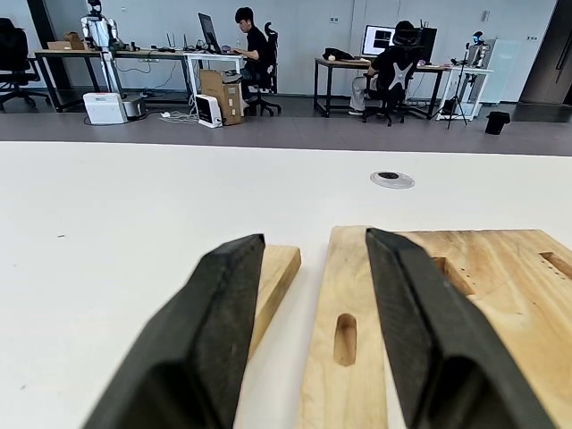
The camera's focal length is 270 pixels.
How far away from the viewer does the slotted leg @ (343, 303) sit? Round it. In camera coordinates, the slotted leg @ (343, 303) has a depth of 16 centimeters.
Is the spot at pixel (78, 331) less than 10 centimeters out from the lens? no
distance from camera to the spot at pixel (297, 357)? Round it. From the lens, the spot at pixel (297, 357) is about 16 centimeters away.
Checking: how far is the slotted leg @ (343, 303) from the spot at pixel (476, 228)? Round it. The Euclidean distance from the slotted leg @ (343, 303) to the spot at pixel (476, 228) measures 23 centimeters.
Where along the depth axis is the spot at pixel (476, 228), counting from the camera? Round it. The z-distance from the camera to the spot at pixel (476, 228) is 30 centimeters.
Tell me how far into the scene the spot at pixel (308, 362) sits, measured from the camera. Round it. The estimated depth of the spot at pixel (308, 362) from the camera is 13 centimeters.
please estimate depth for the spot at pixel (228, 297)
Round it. In camera coordinates, the spot at pixel (228, 297) has a depth of 7 centimeters.
